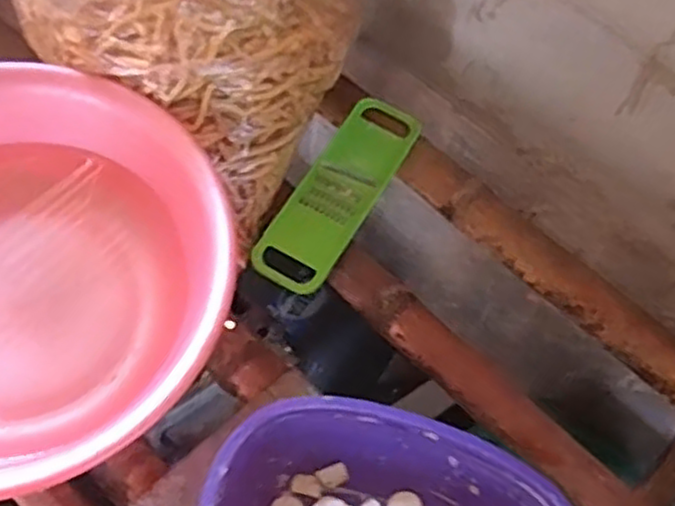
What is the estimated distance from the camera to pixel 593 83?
0.791 m

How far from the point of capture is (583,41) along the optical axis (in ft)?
2.532

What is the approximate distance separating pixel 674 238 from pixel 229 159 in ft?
1.585

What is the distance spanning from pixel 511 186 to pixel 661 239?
0.190 meters

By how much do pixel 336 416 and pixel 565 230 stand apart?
0.456 metres

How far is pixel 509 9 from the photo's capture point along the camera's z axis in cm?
80.1

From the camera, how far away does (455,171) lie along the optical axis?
2.785 ft

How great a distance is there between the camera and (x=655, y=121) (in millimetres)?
764

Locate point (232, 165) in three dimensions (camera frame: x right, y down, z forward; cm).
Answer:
(-10.7, -8.4, 74.1)

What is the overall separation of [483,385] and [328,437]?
0.194 m

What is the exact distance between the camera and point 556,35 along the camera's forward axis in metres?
0.788

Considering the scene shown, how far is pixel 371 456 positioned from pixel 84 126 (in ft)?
1.399

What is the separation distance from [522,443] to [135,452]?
1.202ft

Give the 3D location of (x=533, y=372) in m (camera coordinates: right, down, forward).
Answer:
(0.312, 0.197, 1.202)

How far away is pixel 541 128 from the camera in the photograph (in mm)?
880

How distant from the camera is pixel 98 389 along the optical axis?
0.641 metres

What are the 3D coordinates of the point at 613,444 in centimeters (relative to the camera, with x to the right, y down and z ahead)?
(41.8, 29.7, 113.6)

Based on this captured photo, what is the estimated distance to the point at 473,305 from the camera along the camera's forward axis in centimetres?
123.7
